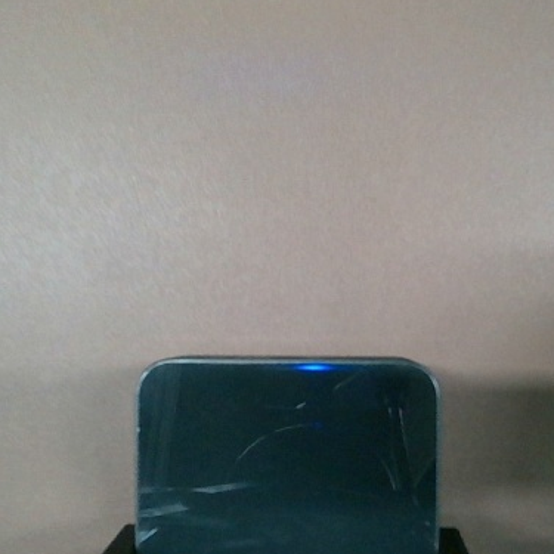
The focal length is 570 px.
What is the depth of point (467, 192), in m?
0.166
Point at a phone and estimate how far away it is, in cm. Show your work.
Pixel: (288, 516)
Opposite edges: (136, 525), (436, 525)
Size in pixels = 436 - 136 = 300 px
Physical size ≈ 6.9 cm
Depth = focal length * physical size / size in pixels = 570 * 6.9 / 300 = 13.1 cm
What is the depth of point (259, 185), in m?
0.162
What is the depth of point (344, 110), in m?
0.163
